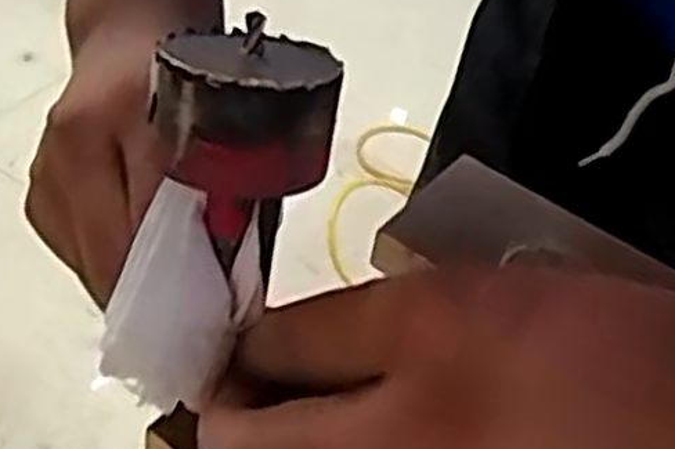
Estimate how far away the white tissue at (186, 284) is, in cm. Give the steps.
Edges: (254, 215), (167, 414)
True span ≈ 5.7 cm
Span in the image = √((254 − 167)² + (414 − 215)²) = 217 px
Focal length ≈ 990 px
Distance = focal length × true span / span in the image = 990 × 5.7 / 217 = 26.0 cm
